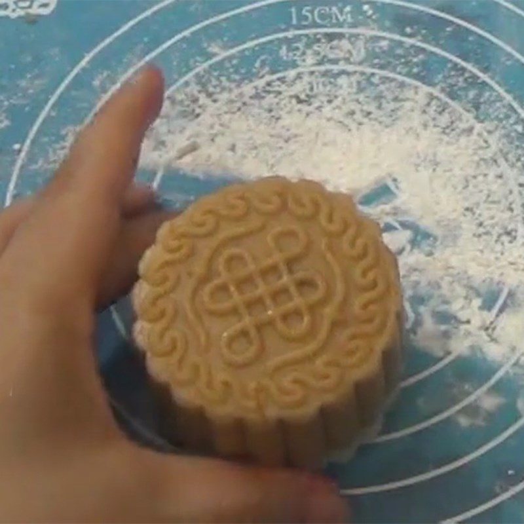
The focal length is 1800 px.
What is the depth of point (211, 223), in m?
0.420
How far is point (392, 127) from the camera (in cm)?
46.9
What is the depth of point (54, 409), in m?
0.386
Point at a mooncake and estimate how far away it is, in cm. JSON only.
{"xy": [270, 322], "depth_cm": 40.9}
